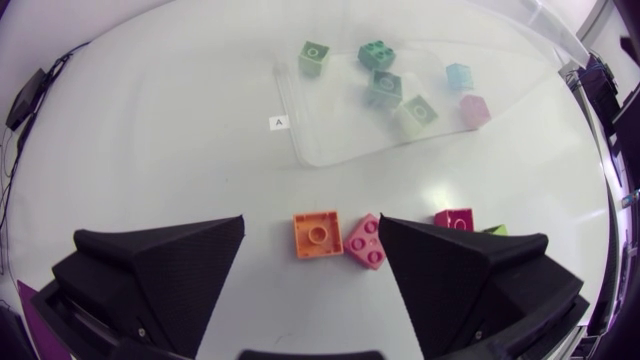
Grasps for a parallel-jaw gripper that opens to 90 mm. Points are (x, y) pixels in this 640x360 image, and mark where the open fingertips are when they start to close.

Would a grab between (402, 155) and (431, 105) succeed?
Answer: Yes

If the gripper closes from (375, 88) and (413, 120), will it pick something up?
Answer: No

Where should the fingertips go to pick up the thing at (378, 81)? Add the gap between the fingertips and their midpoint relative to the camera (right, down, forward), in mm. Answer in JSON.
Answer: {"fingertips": [[383, 122], [407, 93]], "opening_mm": 55, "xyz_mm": [88, -57, 215]}

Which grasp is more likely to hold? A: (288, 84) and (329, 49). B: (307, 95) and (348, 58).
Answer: A

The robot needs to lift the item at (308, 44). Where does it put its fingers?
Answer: [[291, 61], [336, 71]]

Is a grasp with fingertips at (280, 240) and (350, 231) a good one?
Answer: Yes

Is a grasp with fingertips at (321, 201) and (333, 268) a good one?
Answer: Yes

